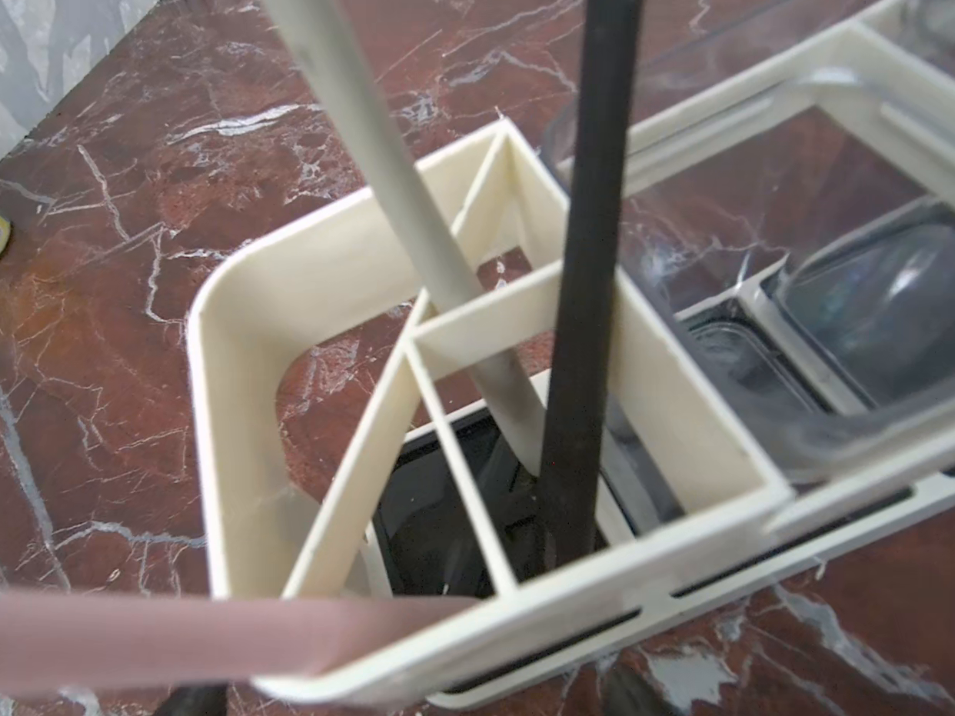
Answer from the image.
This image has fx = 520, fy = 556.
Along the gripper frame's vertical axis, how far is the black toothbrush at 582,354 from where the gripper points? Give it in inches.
up by 2.2
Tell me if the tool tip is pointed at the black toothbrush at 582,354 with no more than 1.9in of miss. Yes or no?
No
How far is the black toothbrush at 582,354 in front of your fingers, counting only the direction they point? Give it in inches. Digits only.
0.6
